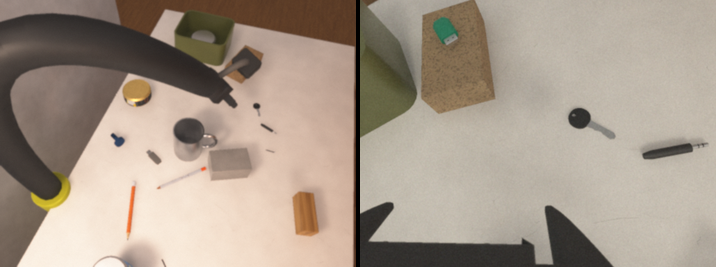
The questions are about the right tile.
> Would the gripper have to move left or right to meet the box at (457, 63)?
I'm going with left.
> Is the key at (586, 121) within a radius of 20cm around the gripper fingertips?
yes
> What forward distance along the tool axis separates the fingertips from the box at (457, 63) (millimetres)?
That'd be 140mm.
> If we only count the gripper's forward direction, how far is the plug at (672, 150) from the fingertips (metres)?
Around 0.069m to go.
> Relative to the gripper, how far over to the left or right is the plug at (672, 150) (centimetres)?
That's 15.6cm to the right.
